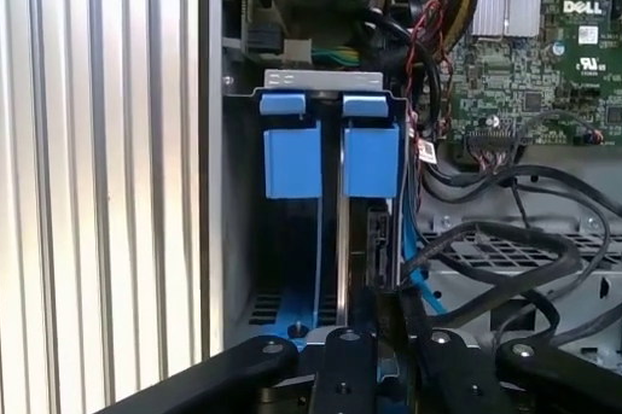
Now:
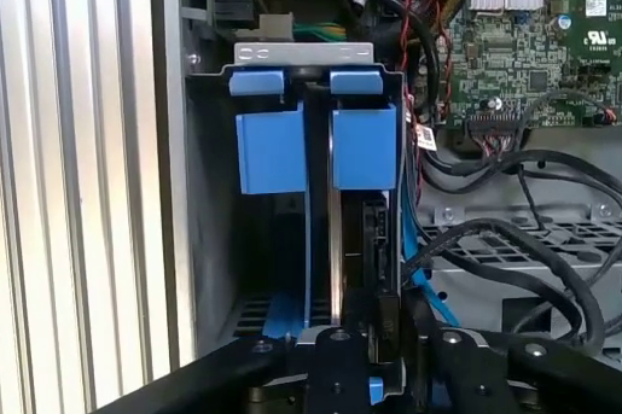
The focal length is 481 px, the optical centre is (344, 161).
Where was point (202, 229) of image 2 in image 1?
[229, 228]
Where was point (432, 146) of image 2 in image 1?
[433, 160]
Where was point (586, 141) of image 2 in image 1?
[576, 159]
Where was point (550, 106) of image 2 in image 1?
[543, 125]
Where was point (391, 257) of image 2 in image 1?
[393, 258]
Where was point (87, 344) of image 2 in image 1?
[109, 331]
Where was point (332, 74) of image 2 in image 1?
[346, 98]
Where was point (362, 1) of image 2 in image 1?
[374, 26]
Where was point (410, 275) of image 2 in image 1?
[408, 275]
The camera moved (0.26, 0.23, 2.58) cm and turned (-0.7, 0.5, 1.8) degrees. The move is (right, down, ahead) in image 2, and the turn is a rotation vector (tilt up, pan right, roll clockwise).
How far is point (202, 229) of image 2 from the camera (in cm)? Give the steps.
In image 1: (229, 228)
Lens distortion: small
With the camera's turn undone = (229, 228) rotated by (0.7, -0.5, -1.8) degrees = (227, 226)
Parallax in x = 227 - 202 = 25 px
Pixels from centre = 227 - 344 = -117 px
Depth = (focal length * move right - pixels from centre * move ahead) / parallax = (481 * 0.26 - (-117) * 2.58) / 25 = (125.06 - (-301.86)) / 25 = 426.92 / 25 = 17.1 cm
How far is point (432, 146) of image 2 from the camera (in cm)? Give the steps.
In image 1: (433, 160)
Lens distortion: small
With the camera's turn undone = (433, 160) rotated by (0.7, -0.5, -1.8) degrees = (429, 151)
Parallax in y = 151 - 146 = 5 px, too small to triangulate
Estimated depth ≈ 25.0 cm
